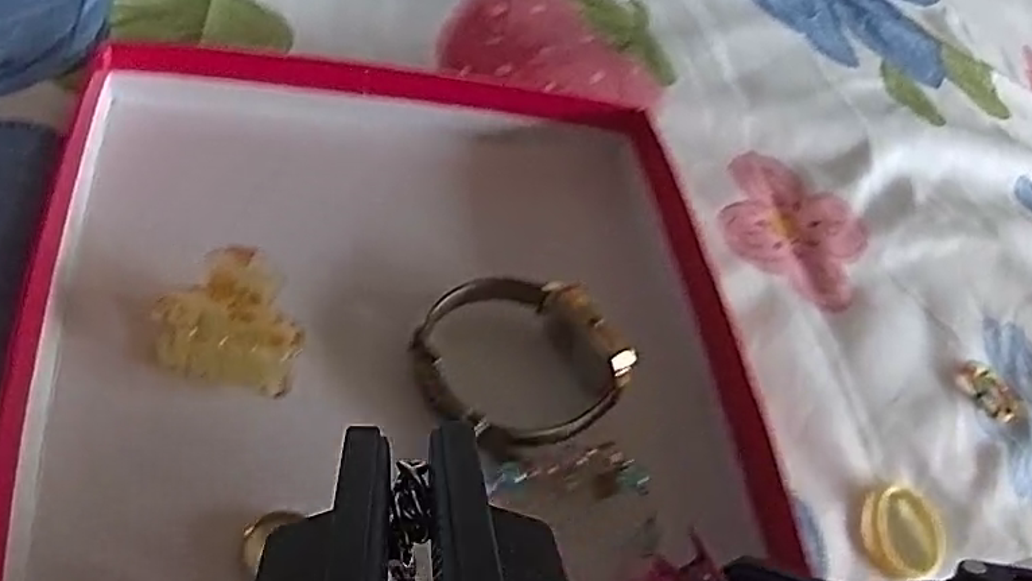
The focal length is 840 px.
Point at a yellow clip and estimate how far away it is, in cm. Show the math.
Position in the image: (222, 339)
Opposite edges: (153, 301), (302, 331)
Span in pixels = √((302 − 153)² + (331 − 301)²) = 152 px
Real span ≈ 4.2 cm
Depth = focal length × real span / span in pixels = 840 × 4.2 / 152 = 23.2 cm
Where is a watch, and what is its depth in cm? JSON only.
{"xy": [522, 360], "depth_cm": 26.3}
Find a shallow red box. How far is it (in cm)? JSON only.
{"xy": [39, 287], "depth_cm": 21.4}
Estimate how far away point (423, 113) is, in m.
0.316
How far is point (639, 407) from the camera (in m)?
0.260
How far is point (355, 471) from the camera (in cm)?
10.8
